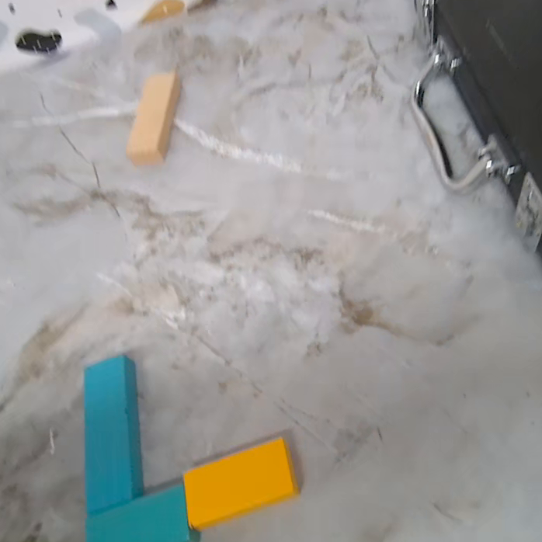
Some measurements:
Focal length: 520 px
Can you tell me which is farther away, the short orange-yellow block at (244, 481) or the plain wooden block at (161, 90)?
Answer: The plain wooden block lies farther out.
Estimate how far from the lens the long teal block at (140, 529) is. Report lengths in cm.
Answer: It's about 28.6 cm away.
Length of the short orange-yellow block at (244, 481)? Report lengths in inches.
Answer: Roughly 2.4 in.
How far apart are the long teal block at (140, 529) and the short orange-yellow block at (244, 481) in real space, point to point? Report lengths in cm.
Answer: I'd say 6.2 cm.
